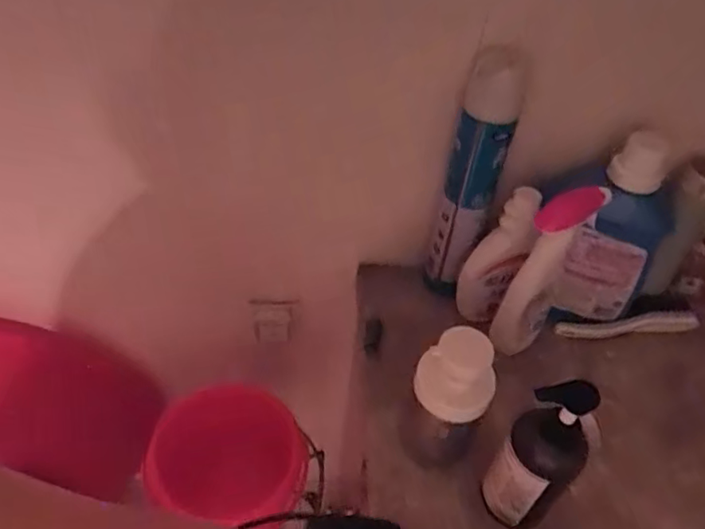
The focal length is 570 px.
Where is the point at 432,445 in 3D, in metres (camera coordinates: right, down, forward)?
(0.088, 0.199, 0.621)

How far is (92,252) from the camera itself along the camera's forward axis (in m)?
0.906

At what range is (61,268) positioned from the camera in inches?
36.49

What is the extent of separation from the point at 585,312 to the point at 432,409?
335 millimetres

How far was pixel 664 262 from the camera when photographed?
0.782 m

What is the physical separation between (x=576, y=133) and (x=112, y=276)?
0.741 meters

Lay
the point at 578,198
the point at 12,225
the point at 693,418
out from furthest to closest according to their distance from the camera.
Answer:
the point at 12,225, the point at 693,418, the point at 578,198

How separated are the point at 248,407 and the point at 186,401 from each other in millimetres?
91

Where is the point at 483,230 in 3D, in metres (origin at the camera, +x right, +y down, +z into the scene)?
(0.172, -0.044, 0.746)

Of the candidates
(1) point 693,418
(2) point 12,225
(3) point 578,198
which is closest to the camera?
(3) point 578,198

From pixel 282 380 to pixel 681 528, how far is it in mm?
636

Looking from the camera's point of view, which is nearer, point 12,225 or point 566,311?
point 566,311

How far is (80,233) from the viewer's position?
88.5 cm

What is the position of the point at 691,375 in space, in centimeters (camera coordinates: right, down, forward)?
(45.0, 14.8, 75.7)

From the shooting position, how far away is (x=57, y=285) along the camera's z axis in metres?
0.944

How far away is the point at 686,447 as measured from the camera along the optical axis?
2.272 ft

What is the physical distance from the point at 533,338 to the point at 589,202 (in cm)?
24.4

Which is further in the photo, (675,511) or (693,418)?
(693,418)

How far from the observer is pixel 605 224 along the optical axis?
0.701 meters

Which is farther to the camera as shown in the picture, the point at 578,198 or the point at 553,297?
the point at 553,297

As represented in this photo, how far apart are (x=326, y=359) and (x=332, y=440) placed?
0.176m

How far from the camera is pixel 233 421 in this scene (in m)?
0.836

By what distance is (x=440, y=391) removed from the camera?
0.559 m
